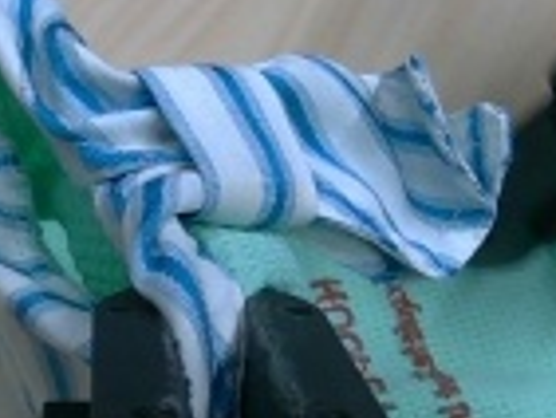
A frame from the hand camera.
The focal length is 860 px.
pixel (262,199) compared to pixel (419,325), nearer	Pixel (262,199)
depth to pixel (163,274)	9.4 cm
distance pixel (195,270) to the blue-striped white cloth seen at (179,155)	1.4 cm
the blue-striped white cloth seen at (179,155) depth (from camera)	10.1 cm
measured depth of pixel (207,136)	10.0 cm
camera-nearest of pixel (490,293) and pixel (214,207)	Pixel (214,207)
